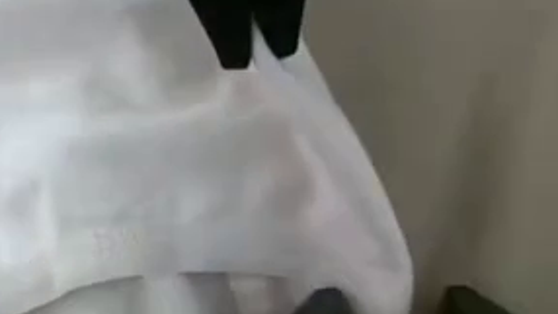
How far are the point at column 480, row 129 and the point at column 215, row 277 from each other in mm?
~53 mm

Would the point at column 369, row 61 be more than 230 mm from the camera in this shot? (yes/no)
No

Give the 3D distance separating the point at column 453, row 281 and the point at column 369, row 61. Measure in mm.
~42 mm

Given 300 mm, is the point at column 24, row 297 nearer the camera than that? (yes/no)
Yes

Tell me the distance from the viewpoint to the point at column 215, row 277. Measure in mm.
~109 mm

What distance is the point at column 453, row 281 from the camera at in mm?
~103 mm

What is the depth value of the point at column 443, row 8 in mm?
~114 mm

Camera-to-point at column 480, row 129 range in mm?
~108 mm

